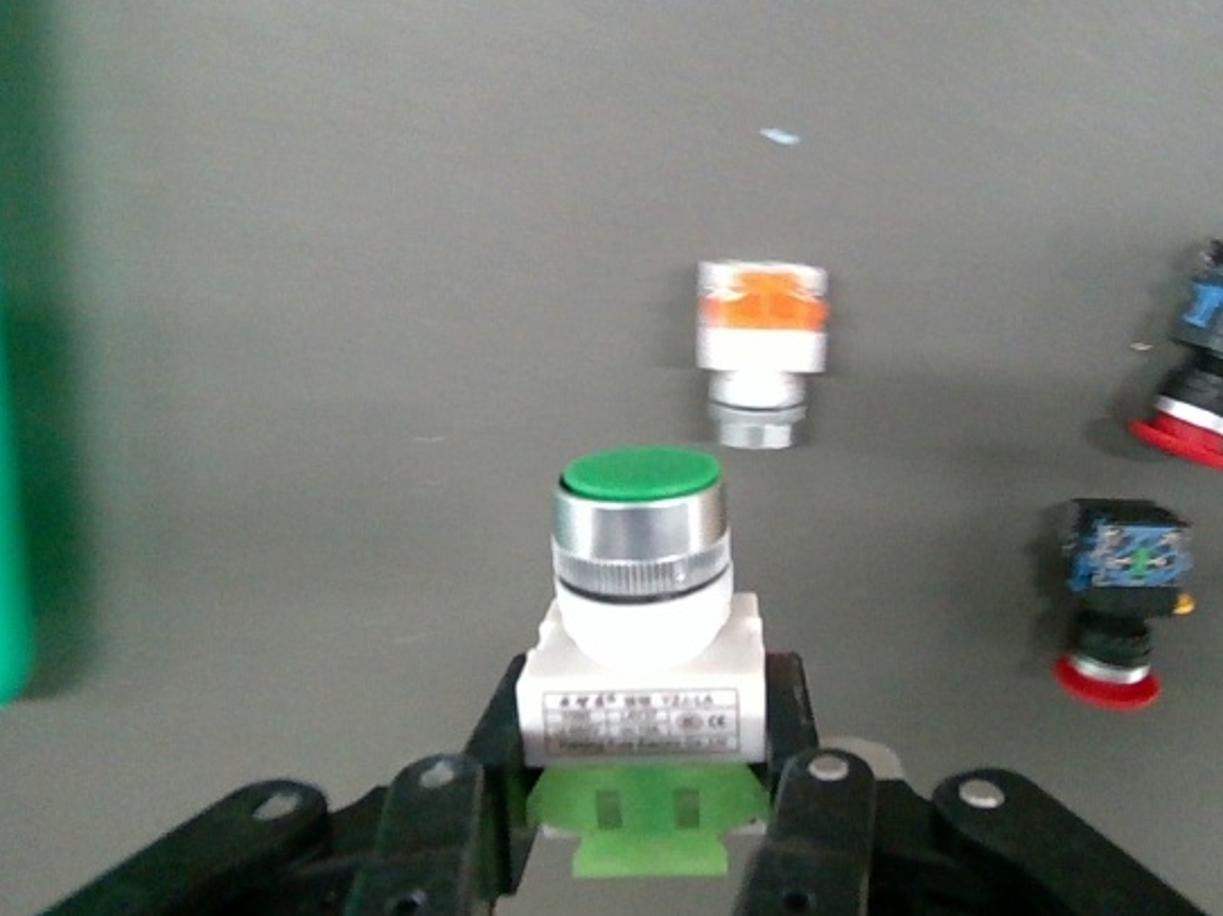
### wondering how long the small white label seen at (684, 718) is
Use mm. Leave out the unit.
30

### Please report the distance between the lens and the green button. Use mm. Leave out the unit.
139

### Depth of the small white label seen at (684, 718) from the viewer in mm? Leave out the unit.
131

